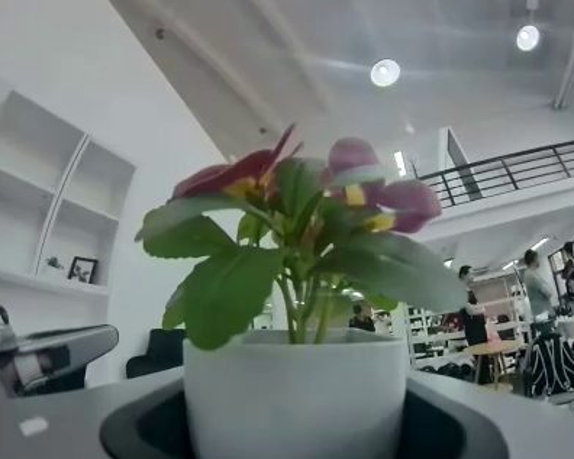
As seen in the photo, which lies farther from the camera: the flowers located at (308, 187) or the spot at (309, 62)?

The spot at (309, 62).

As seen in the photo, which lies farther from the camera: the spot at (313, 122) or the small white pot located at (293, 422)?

The spot at (313, 122).

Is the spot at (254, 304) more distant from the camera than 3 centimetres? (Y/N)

Y.

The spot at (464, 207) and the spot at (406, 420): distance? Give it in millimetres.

Roughly 3908 millimetres.

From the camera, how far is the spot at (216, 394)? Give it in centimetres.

Roughly 6.1 centimetres.

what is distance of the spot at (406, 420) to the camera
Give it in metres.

Roughly 0.061 metres.

